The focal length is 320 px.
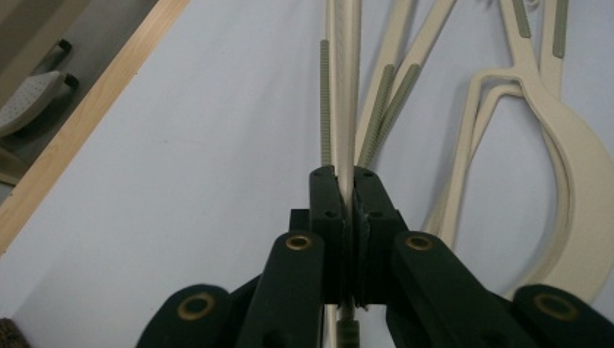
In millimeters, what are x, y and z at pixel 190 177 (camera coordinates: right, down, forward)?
(-88, 3, 242)

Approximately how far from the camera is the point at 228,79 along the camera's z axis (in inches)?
10.65

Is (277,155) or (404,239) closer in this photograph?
(404,239)

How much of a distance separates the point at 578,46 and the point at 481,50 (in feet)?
0.160

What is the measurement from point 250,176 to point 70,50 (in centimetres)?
204.7

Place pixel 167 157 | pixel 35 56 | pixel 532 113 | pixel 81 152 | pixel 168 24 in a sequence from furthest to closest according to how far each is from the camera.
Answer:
1. pixel 35 56
2. pixel 168 24
3. pixel 81 152
4. pixel 167 157
5. pixel 532 113

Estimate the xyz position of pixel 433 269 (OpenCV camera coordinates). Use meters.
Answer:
(0.026, 0.019, 0.064)

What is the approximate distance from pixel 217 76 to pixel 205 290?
0.247m

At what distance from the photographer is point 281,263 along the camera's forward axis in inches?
2.62

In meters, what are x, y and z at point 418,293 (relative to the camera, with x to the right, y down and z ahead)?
(0.021, 0.023, 0.060)

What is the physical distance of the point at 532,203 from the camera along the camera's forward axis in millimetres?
157

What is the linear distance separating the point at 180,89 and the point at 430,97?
0.698ft

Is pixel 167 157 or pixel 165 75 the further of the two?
pixel 165 75

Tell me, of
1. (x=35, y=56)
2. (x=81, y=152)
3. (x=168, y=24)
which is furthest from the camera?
(x=35, y=56)

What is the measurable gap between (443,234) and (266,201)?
0.109 meters

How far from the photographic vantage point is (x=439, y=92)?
198 mm

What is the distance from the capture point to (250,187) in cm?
21.9

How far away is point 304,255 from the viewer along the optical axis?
6.9 cm

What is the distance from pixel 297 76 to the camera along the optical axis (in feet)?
0.802

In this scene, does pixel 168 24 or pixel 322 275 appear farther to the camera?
pixel 168 24

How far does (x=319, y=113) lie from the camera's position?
22.4cm

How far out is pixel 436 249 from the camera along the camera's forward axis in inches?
2.80

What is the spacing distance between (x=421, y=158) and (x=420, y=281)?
13.6cm
